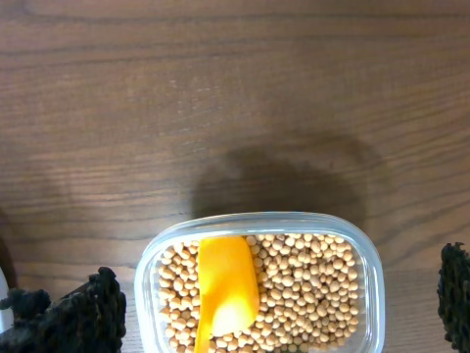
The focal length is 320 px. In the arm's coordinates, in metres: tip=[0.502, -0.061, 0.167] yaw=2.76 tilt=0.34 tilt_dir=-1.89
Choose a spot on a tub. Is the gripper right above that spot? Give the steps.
Tub: at (263, 221)
Spot straight below the gripper: (274, 215)
Gap right in the image ≈ -0.007 m
Gap up in the image ≈ -0.004 m
Image right, in the arm's axes = (cos(yaw), sin(yaw)) = (cos(2.76), sin(2.76)) = (-0.928, 0.372)
Image up, in the arm's axes = (-sin(yaw), cos(yaw)) = (-0.372, -0.928)
Move = gap right * image right + gap up * image up = -0.007 * (-0.928, 0.372) + (-0.004) * (-0.372, -0.928) = (0.008, 0.001) m
New position = tip + move = (0.502, -0.061) + (0.008, 0.001) = (0.510, -0.060) m
Length of the move = sqrt(0.008^2 + 0.001^2) = 0.008 m
Lined up (within 0.02 m)? 0.008 < 0.02, so yes
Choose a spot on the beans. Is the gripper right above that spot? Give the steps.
Beans: at (312, 288)
Spot straight below the gripper: (274, 215)
Gap right in the image ≈ 0.027 m
Gap up in the image ≈ -0.056 m
Image right, in the arm's axes = (cos(yaw), sin(yaw)) = (cos(2.76), sin(2.76)) = (-0.928, 0.372)
Image up, in the arm's axes = (-sin(yaw), cos(yaw)) = (-0.372, -0.928)
Move = gap right * image right + gap up * image up = 0.027 * (-0.928, 0.372) + (-0.056) * (-0.372, -0.928) = (-0.004, 0.062) m
New position = tip + move = (0.502, -0.061) + (-0.004, 0.062) = (0.498, 0.001) m
Length of the move = sqrt((-0.004)^2 + 0.062^2) = 0.062 m
Lined up (within 0.02 m)? 0.062 >= 0.02, so no
